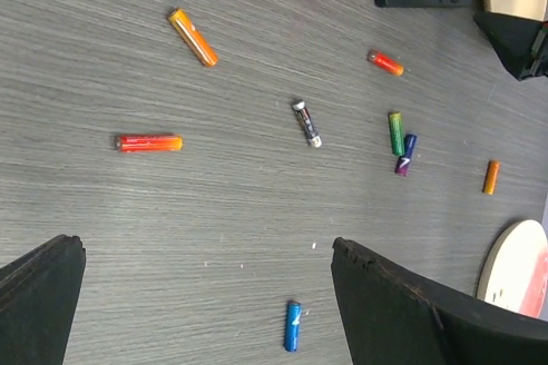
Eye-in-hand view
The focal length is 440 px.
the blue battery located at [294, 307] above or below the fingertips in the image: below
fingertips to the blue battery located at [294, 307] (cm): 25
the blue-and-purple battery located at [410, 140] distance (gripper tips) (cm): 36
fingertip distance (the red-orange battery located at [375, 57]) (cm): 32
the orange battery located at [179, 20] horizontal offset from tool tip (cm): 2 left
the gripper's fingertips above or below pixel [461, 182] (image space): below
